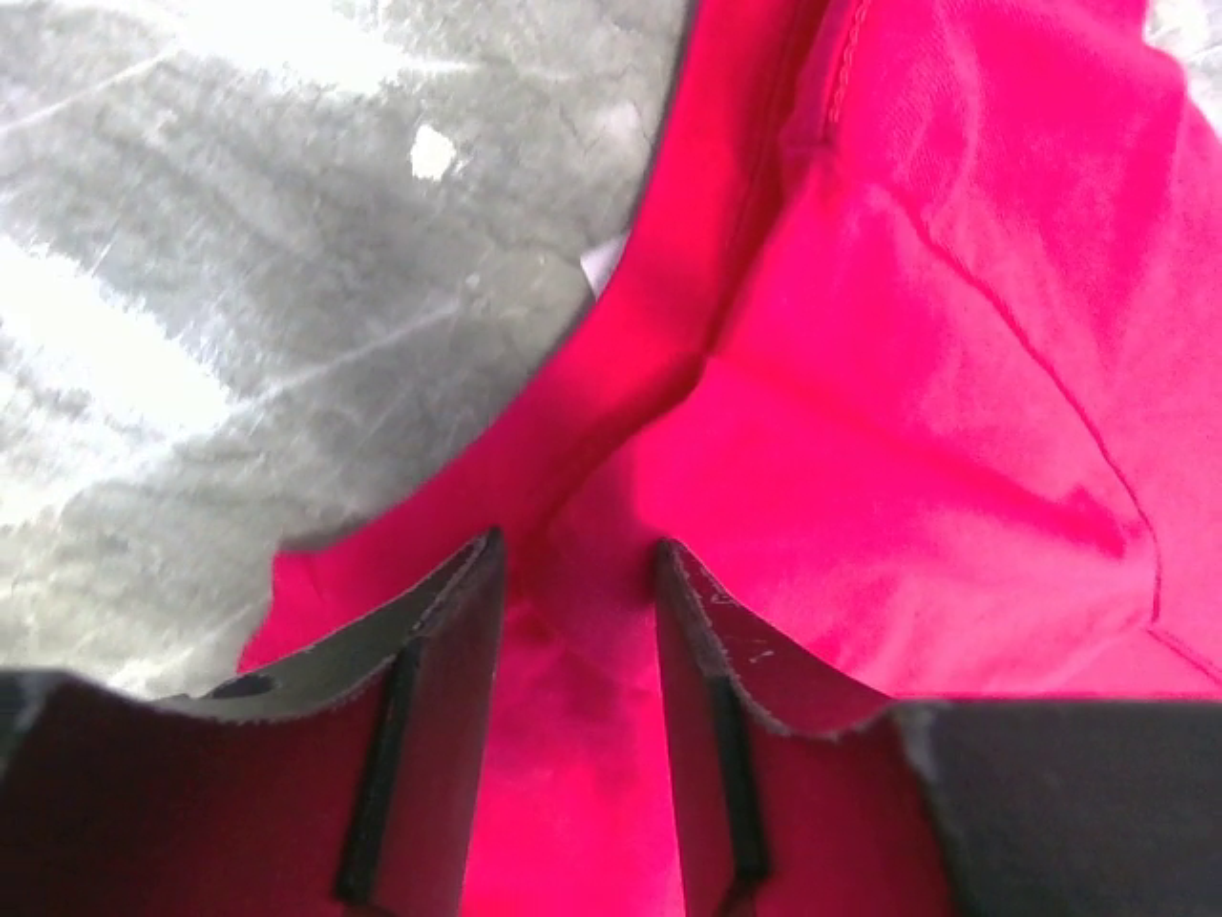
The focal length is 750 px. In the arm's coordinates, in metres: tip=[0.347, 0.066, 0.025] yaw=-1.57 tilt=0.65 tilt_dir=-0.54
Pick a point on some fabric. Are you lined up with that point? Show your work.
Fabric: at (892, 362)
Going straight down, the gripper lands at: (568, 538)
Offset right in the picture ≈ 0.072 m
Offset up in the picture ≈ 0.034 m
Picture right, in the arm's axes = (cos(yaw), sin(yaw)) = (cos(-1.57), sin(-1.57)) = (0.001, -1.000)
Picture up, in the arm's axes = (-sin(yaw), cos(yaw)) = (1.000, 0.001)
Move = offset right × picture right + offset up × picture up = 0.072 × (0.001, -1.000) + 0.034 × (1.000, 0.001) = (0.034, -0.072) m
Target = tip + move = (0.347, 0.066) + (0.034, -0.072) = (0.381, -0.006) m
Distance to move = √(0.034² + (-0.072)²) = 0.080 m
Lined up (within 0.02 m)? 0.080 ≥ 0.02, so no
